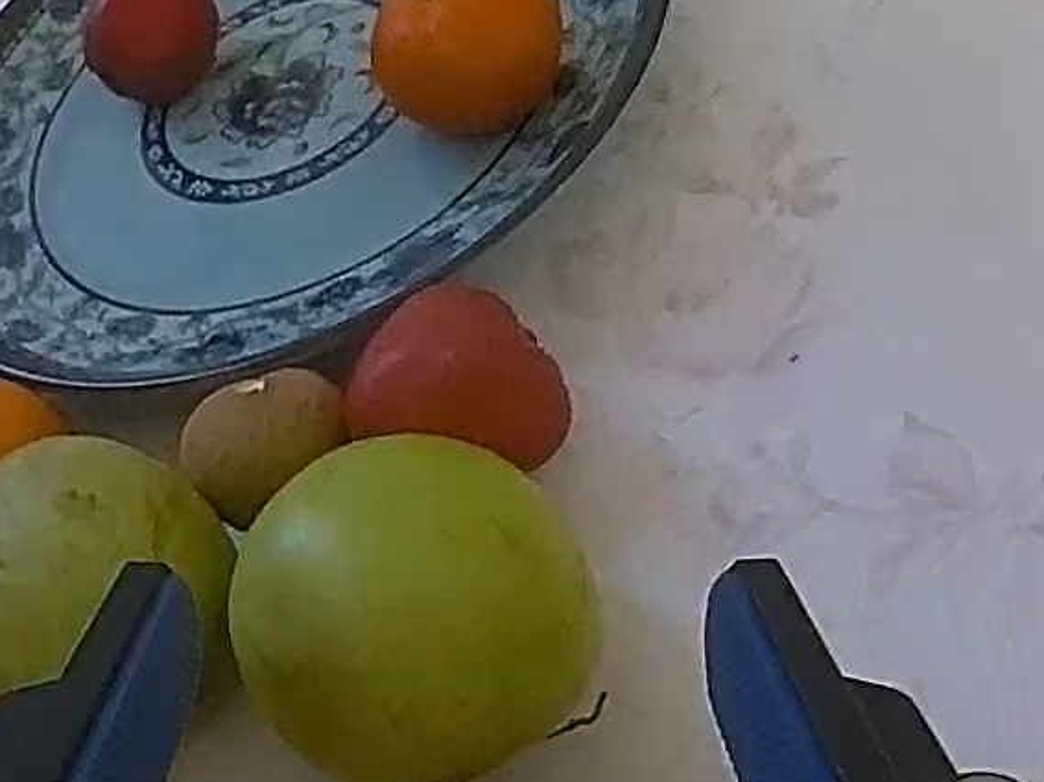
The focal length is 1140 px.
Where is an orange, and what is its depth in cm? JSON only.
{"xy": [465, 39], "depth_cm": 19.5}
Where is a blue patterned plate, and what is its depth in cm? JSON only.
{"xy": [15, 144], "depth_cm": 25.7}
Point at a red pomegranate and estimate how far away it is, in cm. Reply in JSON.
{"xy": [150, 24], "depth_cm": 23.4}
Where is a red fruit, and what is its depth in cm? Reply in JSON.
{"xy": [460, 375], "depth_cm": 15.7}
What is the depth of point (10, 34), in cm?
27.3
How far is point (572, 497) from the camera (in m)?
0.17
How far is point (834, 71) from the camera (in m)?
0.20
